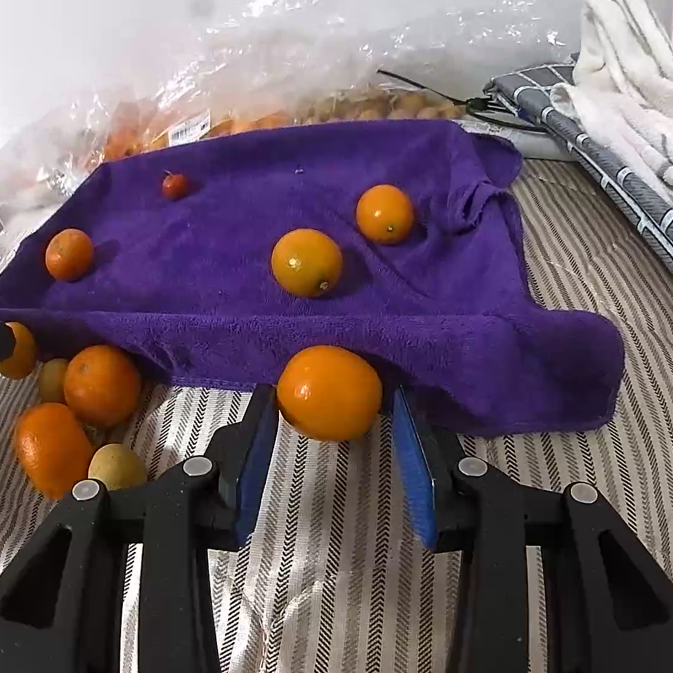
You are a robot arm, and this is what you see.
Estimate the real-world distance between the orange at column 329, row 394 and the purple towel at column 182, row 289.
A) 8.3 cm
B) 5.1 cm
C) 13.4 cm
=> C
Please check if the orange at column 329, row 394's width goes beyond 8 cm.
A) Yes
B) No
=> B
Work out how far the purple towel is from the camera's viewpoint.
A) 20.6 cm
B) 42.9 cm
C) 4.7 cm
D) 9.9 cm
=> A
